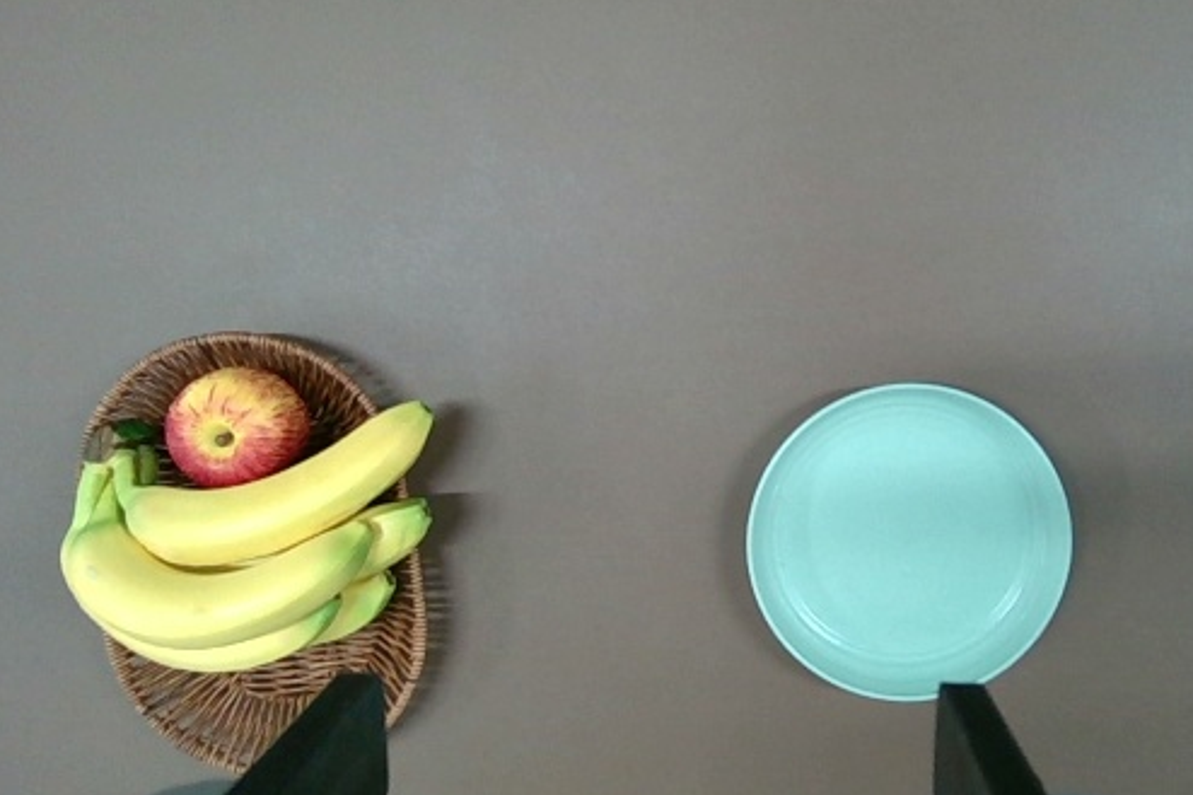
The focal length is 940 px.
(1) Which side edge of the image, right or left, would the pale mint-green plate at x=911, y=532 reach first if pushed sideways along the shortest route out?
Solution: Right
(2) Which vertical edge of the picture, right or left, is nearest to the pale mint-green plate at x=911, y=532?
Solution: Right
